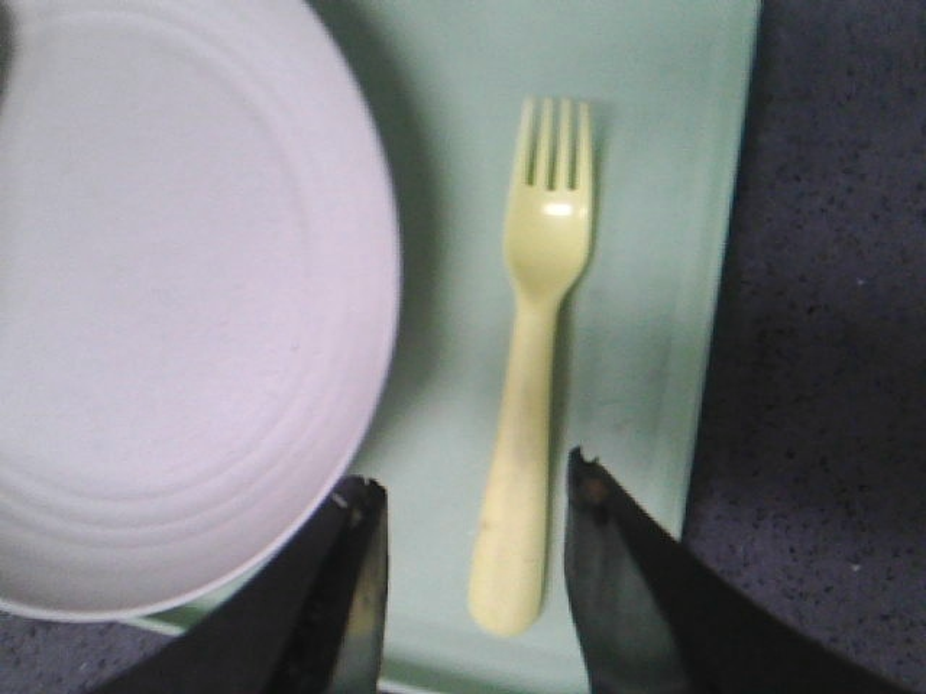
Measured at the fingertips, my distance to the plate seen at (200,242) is 17.2 cm.
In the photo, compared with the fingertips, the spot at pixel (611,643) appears lower.
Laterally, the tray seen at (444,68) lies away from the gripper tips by 0.8 cm to the left.
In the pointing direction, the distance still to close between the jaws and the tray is 14.7 cm.
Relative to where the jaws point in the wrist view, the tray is 6.9 cm up.
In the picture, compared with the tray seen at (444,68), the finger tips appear lower.
